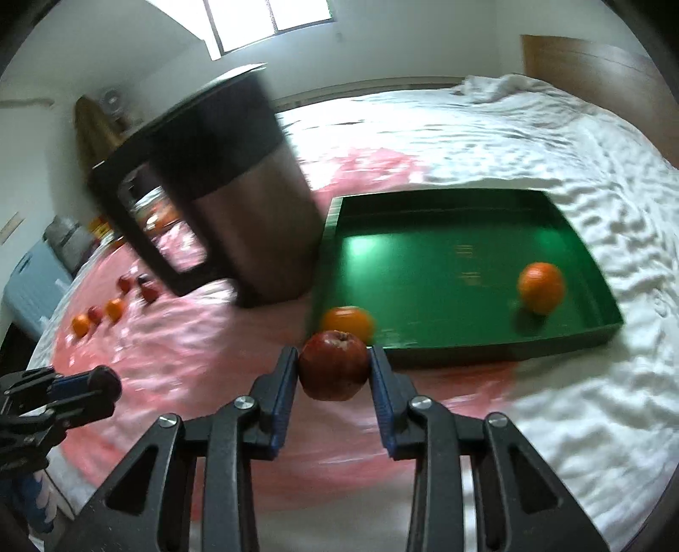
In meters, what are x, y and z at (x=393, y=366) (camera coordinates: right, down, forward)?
(0.041, 0.067, 0.185)

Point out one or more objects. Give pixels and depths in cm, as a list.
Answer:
- tall dark canister (238,199): 19.6 cm
- green tray (488,355): 16.4 cm

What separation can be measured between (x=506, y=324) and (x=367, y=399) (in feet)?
0.450

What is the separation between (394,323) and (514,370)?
0.113 m

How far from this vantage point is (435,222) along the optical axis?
0.307 m

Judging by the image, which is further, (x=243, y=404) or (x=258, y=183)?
(x=258, y=183)

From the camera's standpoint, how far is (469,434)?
0.207 feet

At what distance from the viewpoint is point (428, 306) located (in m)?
0.227

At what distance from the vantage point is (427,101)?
876 mm

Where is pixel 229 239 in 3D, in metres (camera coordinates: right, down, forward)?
(-0.099, -0.033, 0.220)

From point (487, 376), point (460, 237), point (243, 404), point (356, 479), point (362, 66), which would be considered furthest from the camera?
point (362, 66)

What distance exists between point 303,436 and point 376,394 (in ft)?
0.305

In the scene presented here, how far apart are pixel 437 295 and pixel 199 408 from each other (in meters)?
0.235

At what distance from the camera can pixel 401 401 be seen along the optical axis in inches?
3.08

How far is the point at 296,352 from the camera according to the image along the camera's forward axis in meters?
0.111

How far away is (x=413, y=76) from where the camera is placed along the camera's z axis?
1.409 meters

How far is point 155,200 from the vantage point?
2.097 feet
